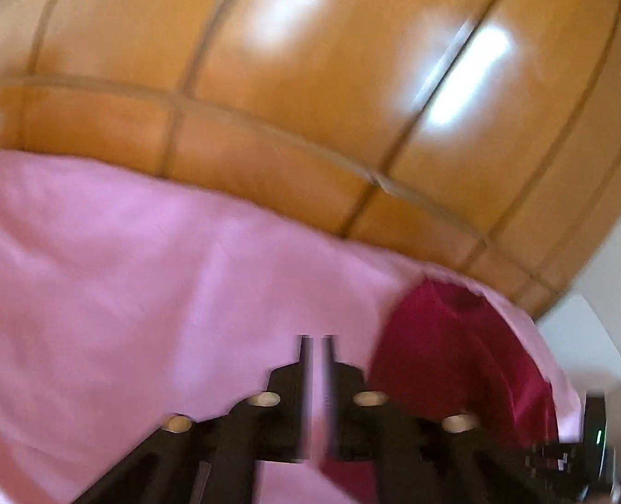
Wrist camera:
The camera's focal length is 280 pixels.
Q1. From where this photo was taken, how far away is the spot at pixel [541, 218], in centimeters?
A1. 56.5 cm.

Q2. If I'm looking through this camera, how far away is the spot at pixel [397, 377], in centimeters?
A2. 28.5 cm.

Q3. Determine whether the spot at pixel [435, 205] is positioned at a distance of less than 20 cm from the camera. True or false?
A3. False.

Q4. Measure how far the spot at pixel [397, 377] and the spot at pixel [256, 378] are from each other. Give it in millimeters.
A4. 161 mm.

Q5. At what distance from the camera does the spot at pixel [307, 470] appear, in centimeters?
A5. 16.6 cm.

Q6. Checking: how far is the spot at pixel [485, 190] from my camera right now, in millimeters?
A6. 512 mm.

